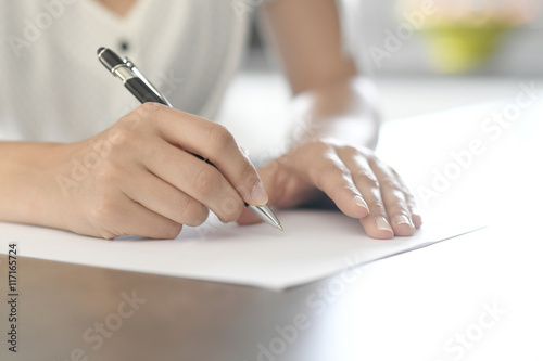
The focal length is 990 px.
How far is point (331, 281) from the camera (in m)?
0.433
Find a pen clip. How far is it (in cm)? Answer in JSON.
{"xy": [144, 79], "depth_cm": 50.8}
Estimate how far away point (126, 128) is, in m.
0.479
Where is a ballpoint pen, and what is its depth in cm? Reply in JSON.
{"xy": [154, 95], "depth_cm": 50.1}
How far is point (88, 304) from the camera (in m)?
0.409
